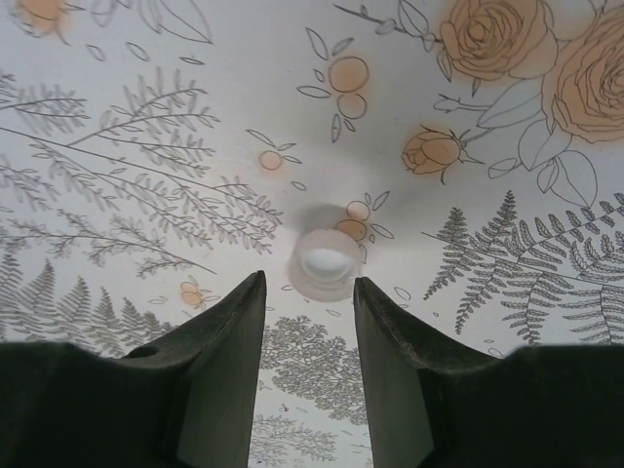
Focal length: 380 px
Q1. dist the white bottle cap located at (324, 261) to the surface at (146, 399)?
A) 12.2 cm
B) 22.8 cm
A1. A

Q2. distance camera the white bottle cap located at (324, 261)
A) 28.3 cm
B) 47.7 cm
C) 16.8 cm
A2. C

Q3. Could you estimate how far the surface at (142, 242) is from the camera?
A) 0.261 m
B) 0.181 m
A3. B

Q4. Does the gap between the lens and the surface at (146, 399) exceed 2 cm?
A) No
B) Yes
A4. B

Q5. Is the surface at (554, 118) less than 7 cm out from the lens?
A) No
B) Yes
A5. A

